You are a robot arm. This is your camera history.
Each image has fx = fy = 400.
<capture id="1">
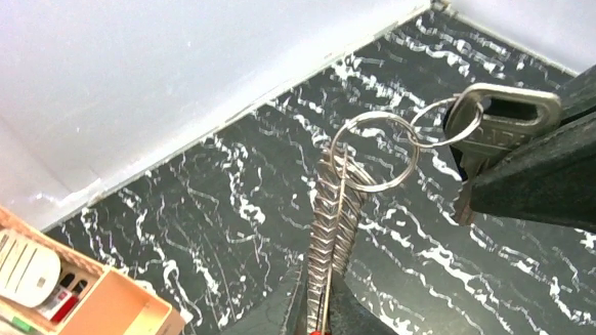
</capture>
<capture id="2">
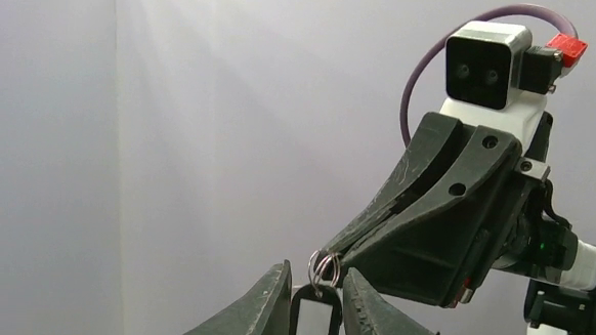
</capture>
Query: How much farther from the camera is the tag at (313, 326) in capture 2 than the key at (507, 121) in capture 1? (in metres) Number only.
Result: 0.072
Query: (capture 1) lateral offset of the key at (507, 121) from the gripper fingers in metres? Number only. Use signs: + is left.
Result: -0.047
